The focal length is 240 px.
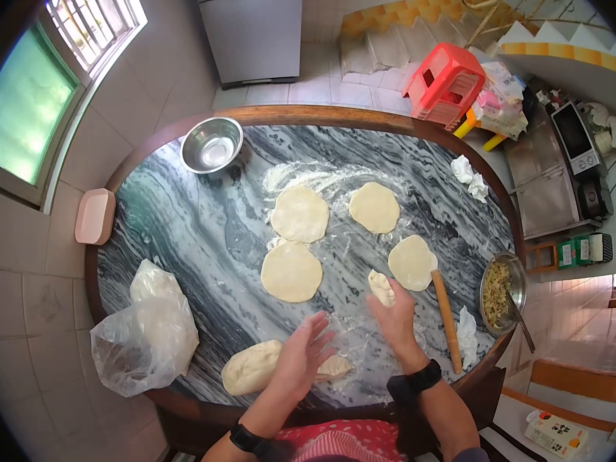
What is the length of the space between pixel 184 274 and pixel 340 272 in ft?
1.119

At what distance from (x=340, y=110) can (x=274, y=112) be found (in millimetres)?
177

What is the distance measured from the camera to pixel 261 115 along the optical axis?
557mm

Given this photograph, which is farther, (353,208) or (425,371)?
(353,208)

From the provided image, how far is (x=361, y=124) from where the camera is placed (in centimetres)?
56.8

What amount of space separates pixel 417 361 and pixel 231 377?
343 millimetres

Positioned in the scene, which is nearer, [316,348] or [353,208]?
[316,348]

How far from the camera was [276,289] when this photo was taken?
0.465 metres

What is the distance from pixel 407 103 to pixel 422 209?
5.252 feet

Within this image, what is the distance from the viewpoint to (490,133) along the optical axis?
1340 mm

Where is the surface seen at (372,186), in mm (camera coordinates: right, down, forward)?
(147, -103, 527)

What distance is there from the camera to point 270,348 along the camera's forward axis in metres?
0.416

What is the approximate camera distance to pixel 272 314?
0.457 m

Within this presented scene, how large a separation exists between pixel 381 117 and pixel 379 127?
0.039 m

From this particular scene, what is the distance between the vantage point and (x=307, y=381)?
29.4 cm

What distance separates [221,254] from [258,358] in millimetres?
228

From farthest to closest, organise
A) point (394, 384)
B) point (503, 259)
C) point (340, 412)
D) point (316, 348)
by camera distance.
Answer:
point (503, 259) → point (340, 412) → point (316, 348) → point (394, 384)

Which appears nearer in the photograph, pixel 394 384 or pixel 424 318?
pixel 394 384

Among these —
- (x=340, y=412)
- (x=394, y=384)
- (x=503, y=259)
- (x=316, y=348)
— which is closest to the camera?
(x=394, y=384)

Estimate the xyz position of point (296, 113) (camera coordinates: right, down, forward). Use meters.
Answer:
(-0.032, -0.305, 0.560)

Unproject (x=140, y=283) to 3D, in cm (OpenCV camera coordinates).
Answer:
(-36.5, 10.7, 41.1)

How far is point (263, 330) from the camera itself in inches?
17.60

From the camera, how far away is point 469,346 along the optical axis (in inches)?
17.40
